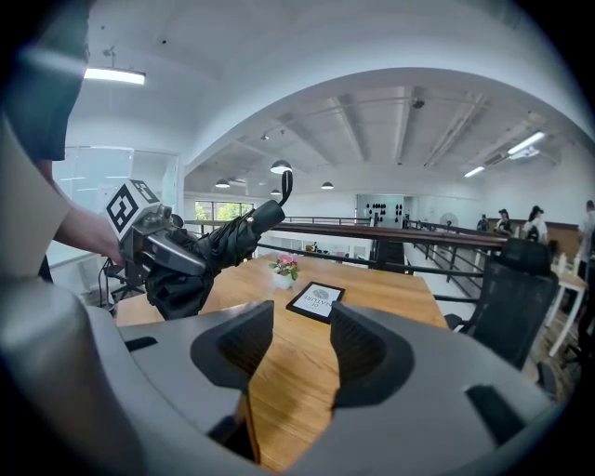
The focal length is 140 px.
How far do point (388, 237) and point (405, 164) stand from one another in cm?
571.4

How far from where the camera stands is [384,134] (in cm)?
322.9

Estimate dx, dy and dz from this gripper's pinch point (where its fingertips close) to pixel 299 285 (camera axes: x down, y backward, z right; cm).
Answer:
(16.2, -46.7, 0.7)

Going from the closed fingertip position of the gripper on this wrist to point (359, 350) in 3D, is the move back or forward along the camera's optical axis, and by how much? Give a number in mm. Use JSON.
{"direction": "back", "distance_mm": 45}

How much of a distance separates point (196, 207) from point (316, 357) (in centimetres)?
628.9

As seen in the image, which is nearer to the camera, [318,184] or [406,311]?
[406,311]

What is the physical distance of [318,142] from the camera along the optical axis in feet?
13.251

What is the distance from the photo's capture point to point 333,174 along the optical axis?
567.0cm

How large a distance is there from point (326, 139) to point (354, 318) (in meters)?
4.950

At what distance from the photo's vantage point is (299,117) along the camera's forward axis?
274.7 cm

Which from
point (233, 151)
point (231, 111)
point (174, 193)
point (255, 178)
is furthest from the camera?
point (255, 178)

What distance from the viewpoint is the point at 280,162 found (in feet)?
9.849

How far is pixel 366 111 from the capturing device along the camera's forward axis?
2.521 metres

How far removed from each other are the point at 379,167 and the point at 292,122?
3861 millimetres

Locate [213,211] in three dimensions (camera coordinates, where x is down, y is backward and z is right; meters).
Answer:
(-1.006, -5.363, -3.667)

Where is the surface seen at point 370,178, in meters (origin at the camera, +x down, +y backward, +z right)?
(-2.301, -5.068, 2.839)

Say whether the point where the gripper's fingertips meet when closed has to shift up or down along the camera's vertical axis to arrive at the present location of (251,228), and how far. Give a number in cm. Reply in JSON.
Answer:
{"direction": "up", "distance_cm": 6.3}

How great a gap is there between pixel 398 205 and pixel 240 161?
22.521 feet

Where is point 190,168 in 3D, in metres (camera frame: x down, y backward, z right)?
(-1.439, -2.408, -2.372)

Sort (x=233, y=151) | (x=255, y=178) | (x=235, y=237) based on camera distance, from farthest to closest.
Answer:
(x=255, y=178), (x=233, y=151), (x=235, y=237)

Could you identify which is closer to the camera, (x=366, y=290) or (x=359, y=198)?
(x=366, y=290)

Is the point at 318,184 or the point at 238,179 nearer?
the point at 238,179

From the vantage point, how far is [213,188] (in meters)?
4.930

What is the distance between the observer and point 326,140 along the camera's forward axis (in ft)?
12.881

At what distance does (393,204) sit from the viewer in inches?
217.78

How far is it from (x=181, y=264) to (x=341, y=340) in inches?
8.22

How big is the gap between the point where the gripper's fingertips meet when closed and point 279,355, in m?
0.265
